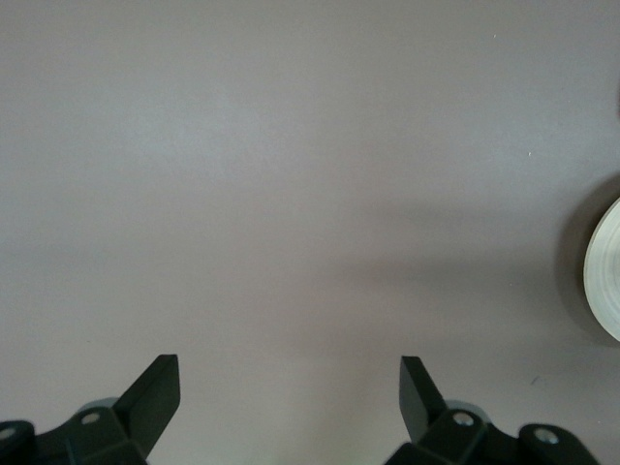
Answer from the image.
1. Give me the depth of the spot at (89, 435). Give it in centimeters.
10
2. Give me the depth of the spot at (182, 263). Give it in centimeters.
61
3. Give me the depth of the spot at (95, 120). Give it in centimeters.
57
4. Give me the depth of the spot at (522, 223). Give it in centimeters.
59
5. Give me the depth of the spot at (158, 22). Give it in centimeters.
55
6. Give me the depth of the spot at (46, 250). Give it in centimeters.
61
